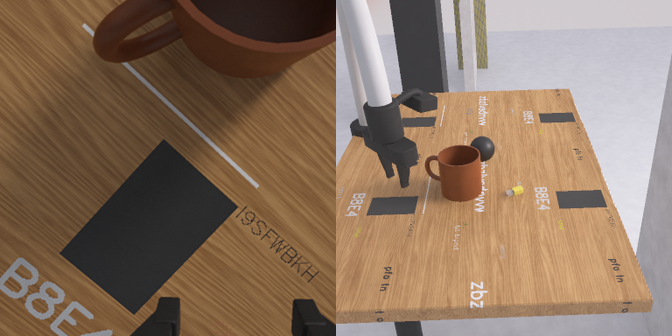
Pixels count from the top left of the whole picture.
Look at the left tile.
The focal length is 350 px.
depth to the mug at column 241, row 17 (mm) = 188
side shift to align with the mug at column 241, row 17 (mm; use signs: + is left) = -7
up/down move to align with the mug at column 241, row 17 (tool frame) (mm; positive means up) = +123
